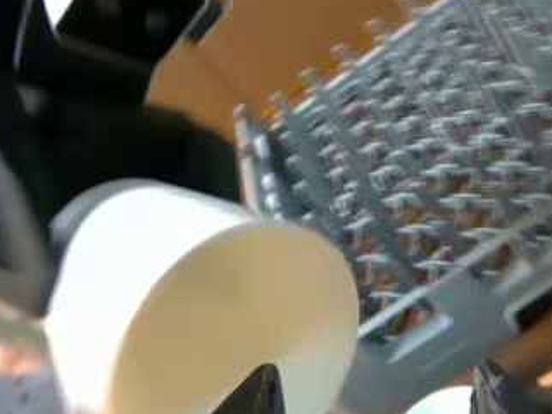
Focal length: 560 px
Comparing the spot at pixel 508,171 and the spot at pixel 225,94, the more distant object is the spot at pixel 225,94.
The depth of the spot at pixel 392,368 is 42.4 cm.
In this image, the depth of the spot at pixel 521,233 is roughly 36.9 cm.
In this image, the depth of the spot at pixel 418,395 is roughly 44.6 cm.
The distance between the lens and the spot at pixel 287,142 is 75.5 cm.
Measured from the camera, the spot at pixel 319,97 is 76.1 cm away.
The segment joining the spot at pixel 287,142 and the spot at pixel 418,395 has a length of 40.4 cm.
